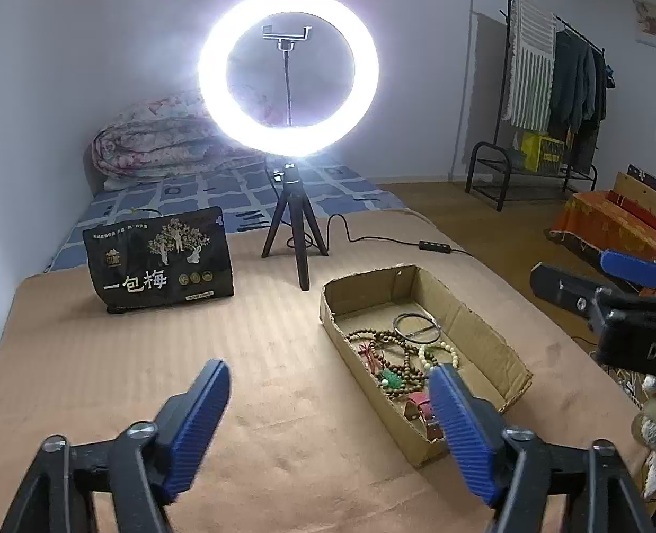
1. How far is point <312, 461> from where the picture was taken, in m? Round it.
0.29
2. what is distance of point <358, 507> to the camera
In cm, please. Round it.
25
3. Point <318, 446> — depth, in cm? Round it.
30
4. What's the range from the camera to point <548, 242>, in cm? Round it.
152
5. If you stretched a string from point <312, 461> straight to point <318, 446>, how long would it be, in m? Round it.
0.02
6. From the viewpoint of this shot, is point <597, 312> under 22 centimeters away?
Yes
